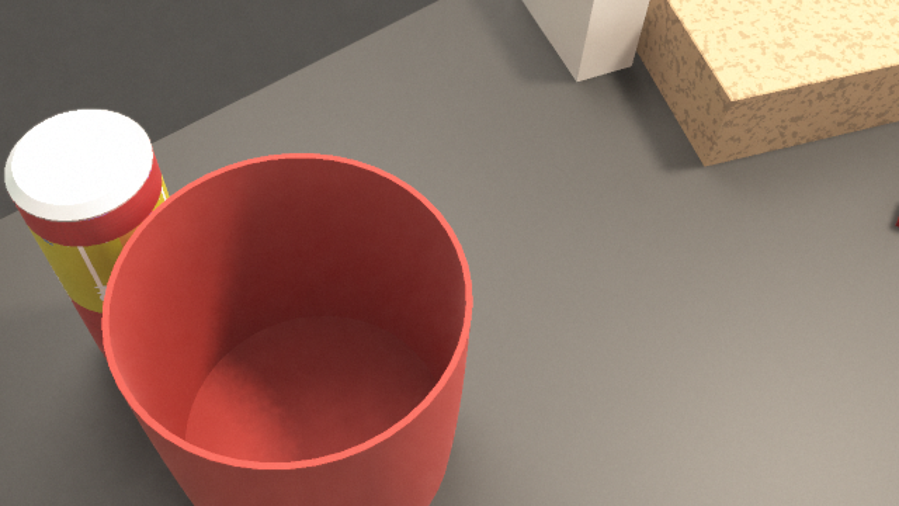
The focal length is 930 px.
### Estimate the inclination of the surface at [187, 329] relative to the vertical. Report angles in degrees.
2

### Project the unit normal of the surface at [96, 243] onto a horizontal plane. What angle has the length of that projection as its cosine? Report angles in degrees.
0

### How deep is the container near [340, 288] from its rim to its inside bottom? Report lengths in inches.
4.6

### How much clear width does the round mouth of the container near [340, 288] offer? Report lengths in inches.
4.9

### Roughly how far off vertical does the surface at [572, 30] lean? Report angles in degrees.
0

